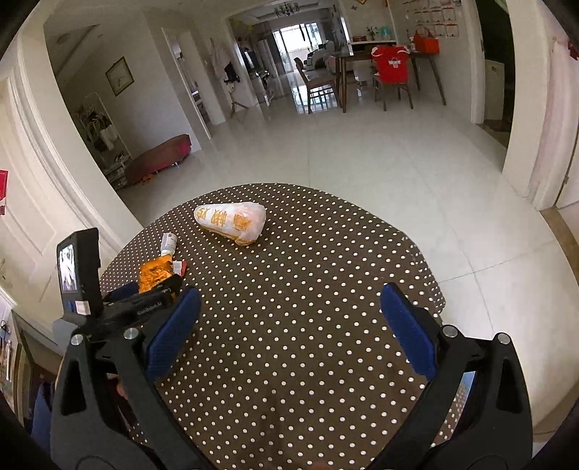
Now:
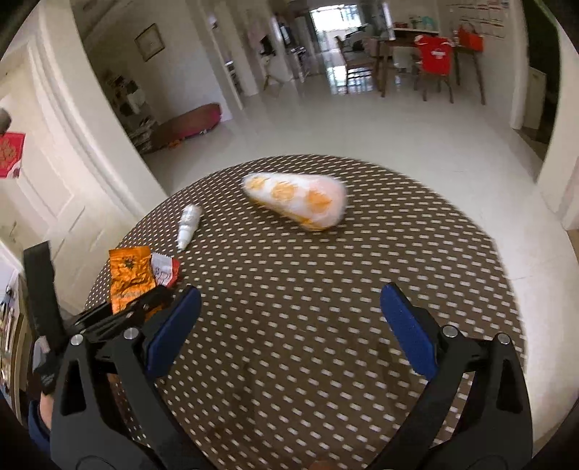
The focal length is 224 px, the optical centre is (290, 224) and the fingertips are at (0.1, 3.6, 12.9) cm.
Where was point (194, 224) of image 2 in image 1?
[172, 248]
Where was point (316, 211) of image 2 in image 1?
[241, 230]
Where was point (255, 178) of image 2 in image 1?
[201, 209]
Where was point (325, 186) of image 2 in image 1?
[248, 210]
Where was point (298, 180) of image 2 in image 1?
[229, 208]
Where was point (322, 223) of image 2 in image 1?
[247, 238]
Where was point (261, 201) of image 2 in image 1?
[207, 226]
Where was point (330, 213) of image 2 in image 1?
[250, 230]
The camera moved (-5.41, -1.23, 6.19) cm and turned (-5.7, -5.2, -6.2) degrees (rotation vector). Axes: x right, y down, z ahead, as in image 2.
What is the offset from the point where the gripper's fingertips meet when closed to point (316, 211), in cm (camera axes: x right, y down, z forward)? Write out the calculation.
Match in image 1: (241, 230)
Lens distortion: small
With the camera's turn undone = (241, 230) rotated by (5.7, 5.2, 6.2) degrees = (263, 204)
Disparity in x = 263 − 316 = -53 px
Pixels from centre = 263 − 290 = -27 px
Depth = (focal length × move right − pixels from centre × move ahead) ÷ disparity = (224 × (-5.41) − (-27) × 6.19) ÷ (-53) = (-1211.84 − (-167.13)) ÷ (-53) = -1044.71 ÷ (-53) = 19.7 cm
Right of the camera = (x − centre x) × depth ÷ focal length = (316 − 290) × 19.7 ÷ 224 = 2.3 cm
Down from the camera = (y − centre y) × depth ÷ focal length = (211 − 224) × 19.7 ÷ 224 = -1.1 cm
From the fingertips = (right, down, depth) − fingertips = (2.3, -1.1, 19.7) − (0.1, 3.6, 12.9) = (2.2, -4.7, 6.8) cm
Between the fingers? no
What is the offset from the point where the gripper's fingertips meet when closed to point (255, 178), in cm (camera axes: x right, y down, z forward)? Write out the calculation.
Match in image 1: (201, 209)
Lens distortion: too large to triangulate
Depth ≈ 23.4 cm
Right of the camera ≈ -3.8 cm
Down from the camera ≈ -5.0 cm
From the fingertips = (right, down, depth) − fingertips = (-3.8, -5.0, 23.4) − (0.1, 3.6, 12.9) = (-3.9, -8.6, 10.5) cm
Between the fingers? no
